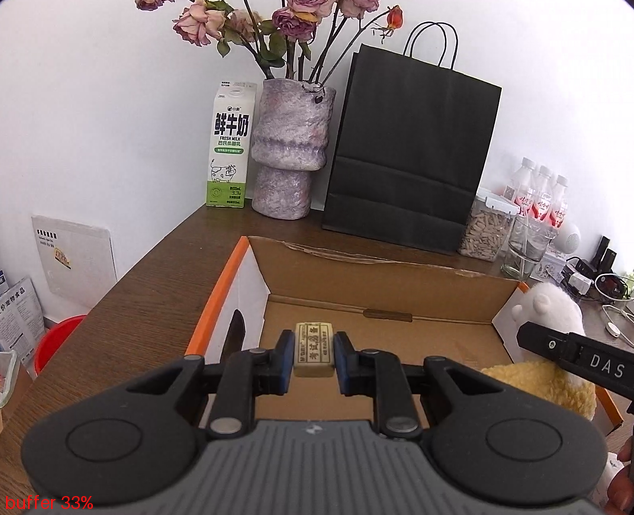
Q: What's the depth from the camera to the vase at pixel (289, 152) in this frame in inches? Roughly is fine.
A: 18 in.
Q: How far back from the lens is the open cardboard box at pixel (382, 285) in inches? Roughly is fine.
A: 12 in.
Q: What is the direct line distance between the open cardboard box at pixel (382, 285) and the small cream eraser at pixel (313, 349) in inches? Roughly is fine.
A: 8 in.
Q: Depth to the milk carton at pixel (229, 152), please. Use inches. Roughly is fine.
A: 19 in.
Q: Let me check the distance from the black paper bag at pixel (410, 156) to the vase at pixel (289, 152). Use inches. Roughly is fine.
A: 8 in.
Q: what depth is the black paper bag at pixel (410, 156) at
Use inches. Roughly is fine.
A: 18 in.
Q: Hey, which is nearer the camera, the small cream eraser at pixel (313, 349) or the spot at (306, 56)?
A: The small cream eraser at pixel (313, 349).
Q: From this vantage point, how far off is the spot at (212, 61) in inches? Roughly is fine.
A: 19 in.
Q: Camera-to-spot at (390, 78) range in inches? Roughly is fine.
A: 16 in.
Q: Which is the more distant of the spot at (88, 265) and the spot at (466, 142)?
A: The spot at (88, 265).
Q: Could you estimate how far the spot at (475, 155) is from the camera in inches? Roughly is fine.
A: 17 in.
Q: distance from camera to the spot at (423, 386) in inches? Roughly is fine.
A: 3 in.
